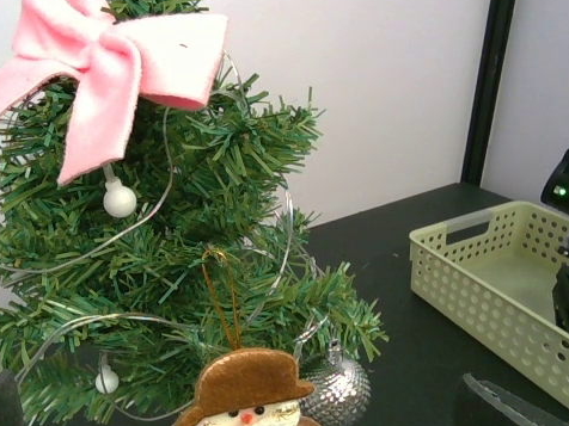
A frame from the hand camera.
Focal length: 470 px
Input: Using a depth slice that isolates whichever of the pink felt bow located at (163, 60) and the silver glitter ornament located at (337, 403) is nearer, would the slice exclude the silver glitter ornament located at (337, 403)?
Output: Yes.
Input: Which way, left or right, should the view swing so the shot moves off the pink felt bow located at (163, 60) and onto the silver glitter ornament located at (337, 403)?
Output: Right.
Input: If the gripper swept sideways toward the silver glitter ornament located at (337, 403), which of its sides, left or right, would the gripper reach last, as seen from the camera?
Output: Right.
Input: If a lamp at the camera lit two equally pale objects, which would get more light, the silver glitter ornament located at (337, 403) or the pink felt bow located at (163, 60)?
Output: The pink felt bow.
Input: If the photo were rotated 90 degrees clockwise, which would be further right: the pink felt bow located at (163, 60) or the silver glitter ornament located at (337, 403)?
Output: The pink felt bow.
